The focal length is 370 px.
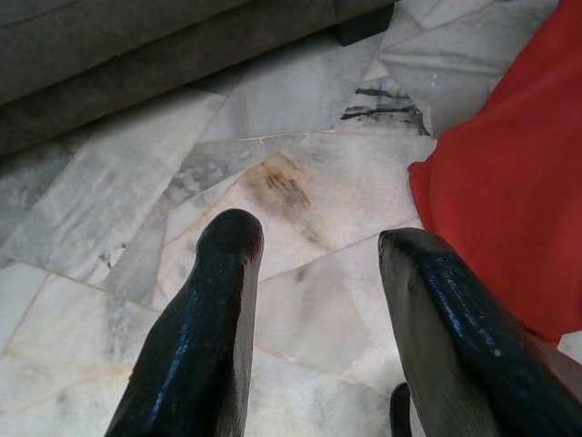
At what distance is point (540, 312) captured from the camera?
0.493m

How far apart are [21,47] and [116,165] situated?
29.9cm

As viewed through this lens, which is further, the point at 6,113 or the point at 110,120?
the point at 110,120

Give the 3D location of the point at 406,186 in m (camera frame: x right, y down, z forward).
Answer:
(0.219, -0.061, 0.727)

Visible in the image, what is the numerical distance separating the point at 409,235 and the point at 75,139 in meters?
1.046

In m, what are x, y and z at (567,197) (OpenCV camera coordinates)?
(0.303, -0.022, 0.407)

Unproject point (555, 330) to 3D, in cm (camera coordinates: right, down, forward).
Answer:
(35.7, 15.6, 50.4)

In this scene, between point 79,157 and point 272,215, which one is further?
point 79,157

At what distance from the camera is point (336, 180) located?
0.758 metres

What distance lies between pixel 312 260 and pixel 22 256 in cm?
65.0

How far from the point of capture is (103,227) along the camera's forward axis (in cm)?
80.7

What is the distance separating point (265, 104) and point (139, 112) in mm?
329

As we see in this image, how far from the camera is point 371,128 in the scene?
799 mm

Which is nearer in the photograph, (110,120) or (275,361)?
(275,361)

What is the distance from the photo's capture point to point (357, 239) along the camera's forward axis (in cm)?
69.6

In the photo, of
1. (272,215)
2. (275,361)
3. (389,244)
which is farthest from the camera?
(272,215)

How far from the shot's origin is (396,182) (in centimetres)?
73.4

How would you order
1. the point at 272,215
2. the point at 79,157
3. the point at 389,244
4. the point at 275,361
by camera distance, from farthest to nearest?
the point at 79,157 > the point at 272,215 > the point at 275,361 > the point at 389,244

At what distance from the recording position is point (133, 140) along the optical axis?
0.897 m

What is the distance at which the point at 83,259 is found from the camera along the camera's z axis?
2.568 feet

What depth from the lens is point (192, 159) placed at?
2.761 ft

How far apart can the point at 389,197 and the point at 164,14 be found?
539 mm

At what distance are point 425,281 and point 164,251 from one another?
746 millimetres
